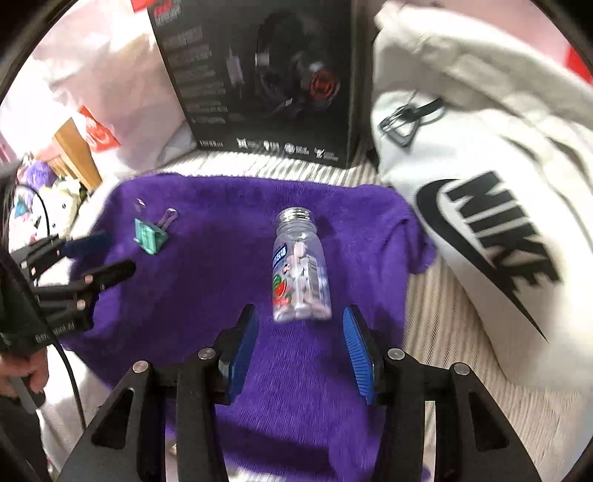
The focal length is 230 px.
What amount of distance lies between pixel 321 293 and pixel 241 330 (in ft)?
0.206

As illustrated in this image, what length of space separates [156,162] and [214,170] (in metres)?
0.105

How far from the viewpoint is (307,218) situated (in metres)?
0.168

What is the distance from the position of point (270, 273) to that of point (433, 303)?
137 mm

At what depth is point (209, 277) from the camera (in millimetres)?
183

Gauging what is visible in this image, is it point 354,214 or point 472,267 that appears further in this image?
point 354,214

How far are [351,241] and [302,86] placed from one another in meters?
0.148

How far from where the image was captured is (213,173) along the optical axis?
260 millimetres

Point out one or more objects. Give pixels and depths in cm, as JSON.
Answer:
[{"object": "striped bed", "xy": [455, 334], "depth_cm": 14.6}, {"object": "white Nike bag", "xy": [481, 167], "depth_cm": 10.4}]

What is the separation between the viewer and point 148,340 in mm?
156

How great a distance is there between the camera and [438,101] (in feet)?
0.407

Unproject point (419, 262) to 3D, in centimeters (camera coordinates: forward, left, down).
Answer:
(17.5, -10.0, 0.8)

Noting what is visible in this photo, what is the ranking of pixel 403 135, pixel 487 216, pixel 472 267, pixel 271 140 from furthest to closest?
pixel 271 140 > pixel 403 135 > pixel 472 267 > pixel 487 216

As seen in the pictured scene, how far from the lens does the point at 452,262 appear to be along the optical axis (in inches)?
5.97

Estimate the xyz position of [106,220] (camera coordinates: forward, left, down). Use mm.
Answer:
(206, 245, -40)

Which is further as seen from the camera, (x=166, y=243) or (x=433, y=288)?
(x=166, y=243)

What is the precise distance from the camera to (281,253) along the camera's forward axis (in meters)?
0.154

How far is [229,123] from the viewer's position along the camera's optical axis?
0.749 feet
